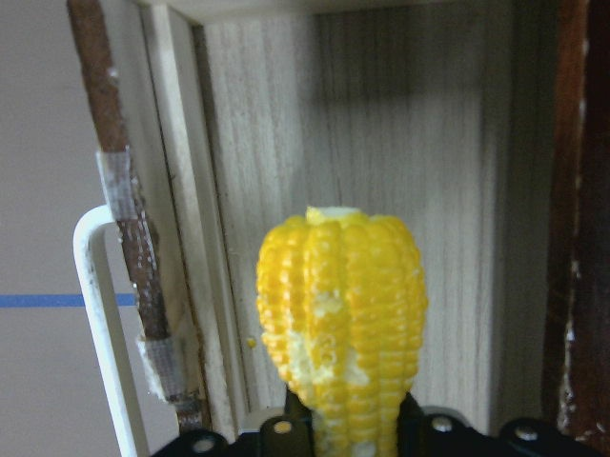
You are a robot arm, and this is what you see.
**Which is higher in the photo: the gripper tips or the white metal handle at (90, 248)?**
The white metal handle at (90, 248)

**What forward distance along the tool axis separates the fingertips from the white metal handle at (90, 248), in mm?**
19 millimetres

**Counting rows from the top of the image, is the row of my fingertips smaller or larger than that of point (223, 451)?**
Smaller

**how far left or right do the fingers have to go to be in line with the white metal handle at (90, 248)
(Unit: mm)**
Left 98 millimetres

